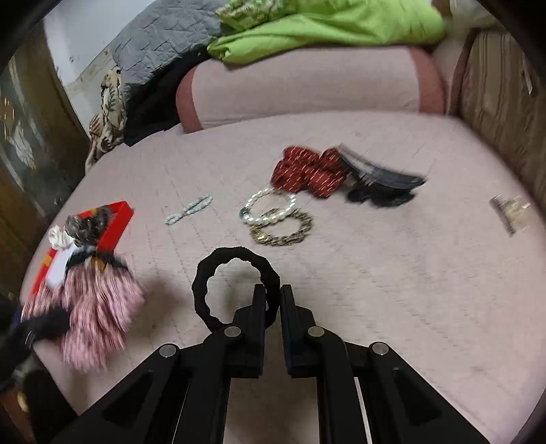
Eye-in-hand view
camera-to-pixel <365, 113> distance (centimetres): 38.8
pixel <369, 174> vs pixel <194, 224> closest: pixel <369, 174>
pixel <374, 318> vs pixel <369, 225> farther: pixel <369, 225>
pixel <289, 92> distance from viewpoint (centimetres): 44.1
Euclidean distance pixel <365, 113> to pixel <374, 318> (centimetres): 44.7
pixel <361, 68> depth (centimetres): 35.6
